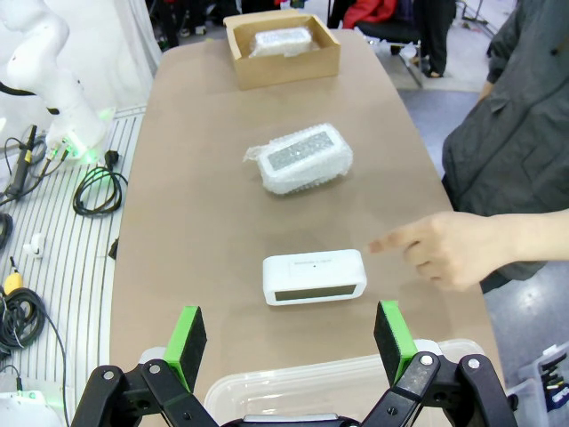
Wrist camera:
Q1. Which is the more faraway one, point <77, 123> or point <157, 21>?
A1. Point <157, 21>

